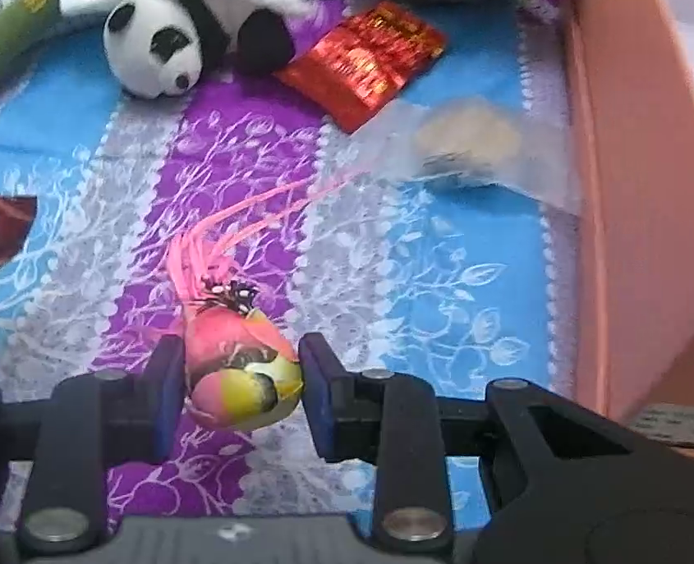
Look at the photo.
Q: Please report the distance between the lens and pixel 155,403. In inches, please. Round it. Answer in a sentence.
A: Measured from the camera, pixel 155,403 is 4 inches away.
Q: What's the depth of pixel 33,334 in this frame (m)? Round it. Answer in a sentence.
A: The depth of pixel 33,334 is 0.24 metres.
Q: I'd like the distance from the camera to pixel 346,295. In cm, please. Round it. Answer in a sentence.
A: The camera is separated from pixel 346,295 by 25 centimetres.
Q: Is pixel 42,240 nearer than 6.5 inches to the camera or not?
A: No
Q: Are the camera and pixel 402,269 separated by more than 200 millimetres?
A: Yes
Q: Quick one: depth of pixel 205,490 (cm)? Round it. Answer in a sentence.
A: Pixel 205,490 is at a depth of 21 centimetres.
